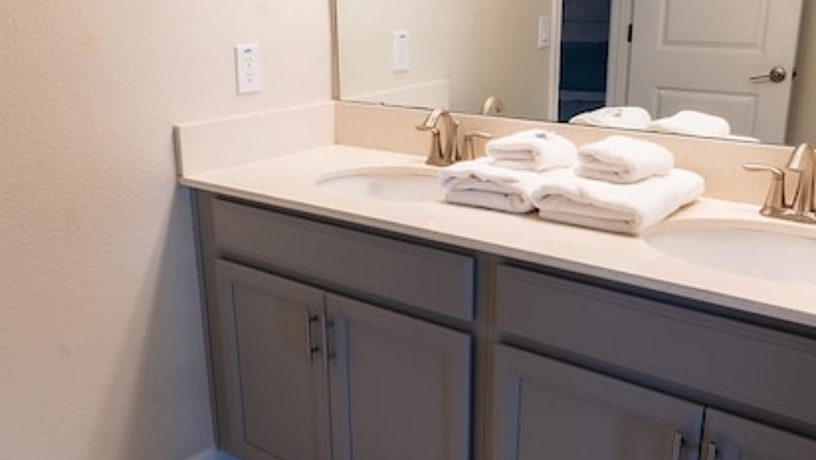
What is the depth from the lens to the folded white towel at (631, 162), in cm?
163.5
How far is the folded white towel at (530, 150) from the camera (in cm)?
177.1
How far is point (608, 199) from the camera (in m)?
1.53
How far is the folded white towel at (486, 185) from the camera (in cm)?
167.0
